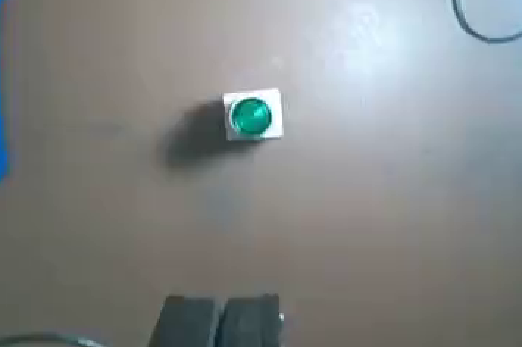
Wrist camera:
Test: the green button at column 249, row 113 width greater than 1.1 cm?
Yes.

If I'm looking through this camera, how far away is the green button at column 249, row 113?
0.331 m, roughly.

